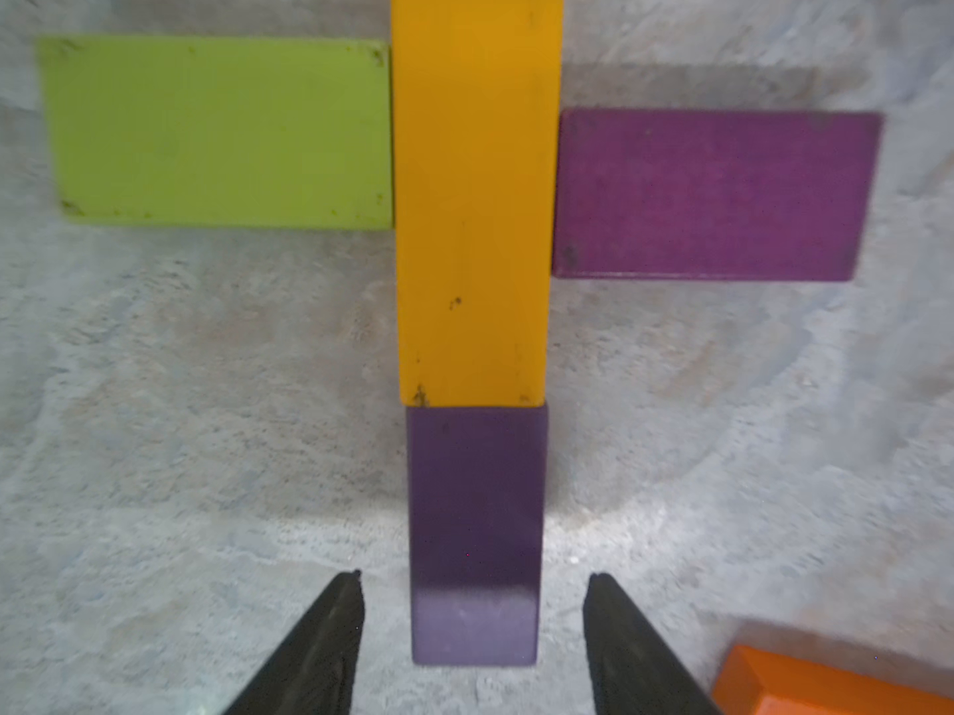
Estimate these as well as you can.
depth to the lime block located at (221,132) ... 0.078 metres
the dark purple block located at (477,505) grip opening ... 0.028 metres
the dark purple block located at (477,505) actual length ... 0.058 metres
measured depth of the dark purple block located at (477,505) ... 0.093 metres
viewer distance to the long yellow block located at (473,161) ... 0.078 metres
